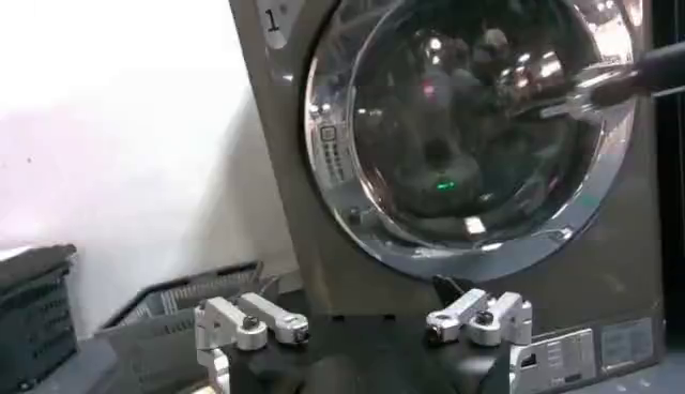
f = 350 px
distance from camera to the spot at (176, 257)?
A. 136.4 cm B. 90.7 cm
A
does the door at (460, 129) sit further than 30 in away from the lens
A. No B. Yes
A
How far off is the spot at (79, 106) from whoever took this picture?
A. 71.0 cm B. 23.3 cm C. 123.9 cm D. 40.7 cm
C
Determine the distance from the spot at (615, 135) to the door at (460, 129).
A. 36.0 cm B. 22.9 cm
B
